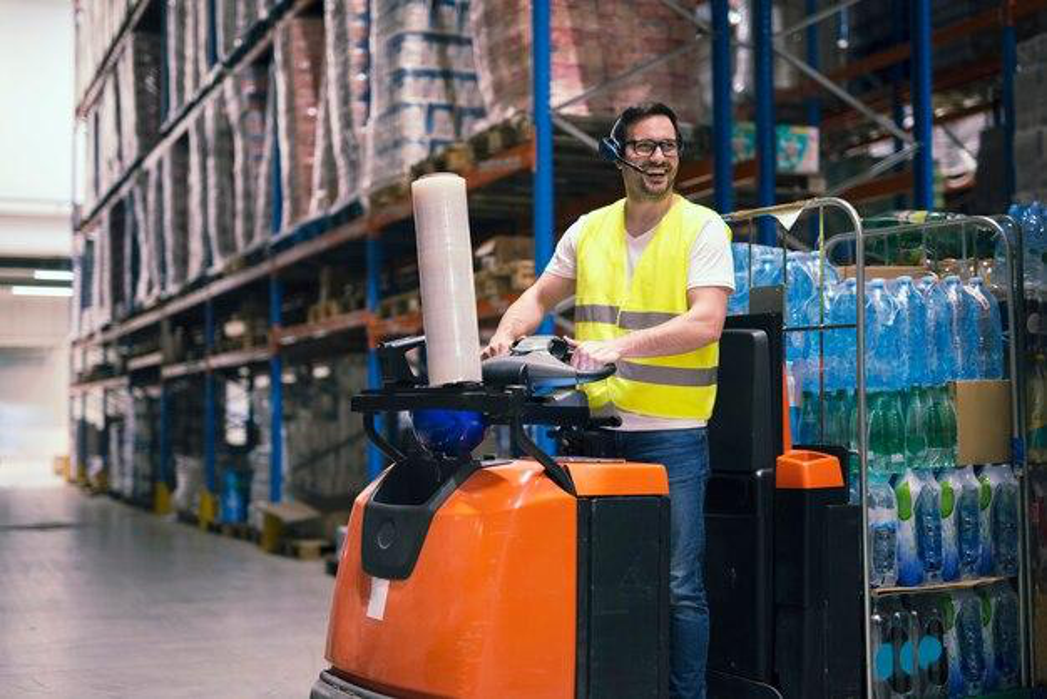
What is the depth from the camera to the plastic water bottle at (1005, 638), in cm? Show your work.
Edges: (1004, 585), (1009, 689)
True span across the view: about 29.6 cm
Apparent span = sqrt((1009 - 1004)^2 + (689 - 585)^2) = 104 px
Focal length: about 1390 px
Depth = focal length * true span / apparent span = 1390 * 29.6 / 104 = 395.6 cm
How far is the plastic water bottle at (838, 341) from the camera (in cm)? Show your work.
Edges: (843, 280), (841, 390)
True span across the view: about 29.1 cm
Apparent span = sqrt((843 - 841)^2 + (390 - 280)^2) = 110 px
Depth = focal length * true span / apparent span = 1390 * 29.1 / 110 = 367.7 cm
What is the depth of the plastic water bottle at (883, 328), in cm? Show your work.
Edges: (881, 279), (884, 391)
True span across the view: about 29.7 cm
Apparent span = sqrt((884 - 881)^2 + (391 - 279)^2) = 112 px
Depth = focal length * true span / apparent span = 1390 * 29.7 / 112 = 368.6 cm
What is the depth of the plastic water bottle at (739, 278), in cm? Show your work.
Edges: (742, 242), (738, 315)
True span across the view: about 20.1 cm
Apparent span = sqrt((742 - 738)^2 + (315 - 242)^2) = 73 px
Depth = focal length * true span / apparent span = 1390 * 20.1 / 73 = 382.7 cm
